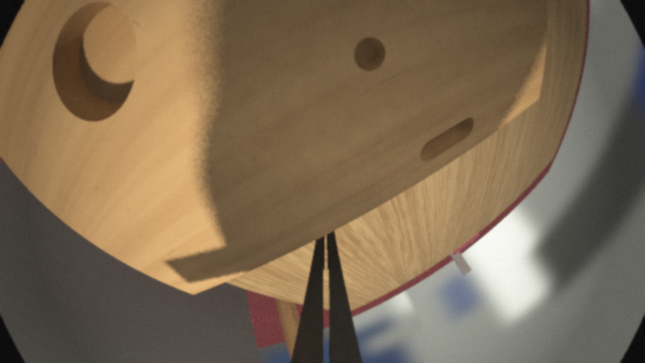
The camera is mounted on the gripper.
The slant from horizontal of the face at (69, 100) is 89 deg.
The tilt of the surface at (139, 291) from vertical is 0 deg.
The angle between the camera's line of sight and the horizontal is 45 deg.
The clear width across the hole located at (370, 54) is 0.7 cm.
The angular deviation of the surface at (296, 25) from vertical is 90 deg.
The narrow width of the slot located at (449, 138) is 0.9 cm.
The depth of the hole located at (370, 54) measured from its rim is 0.5 cm.
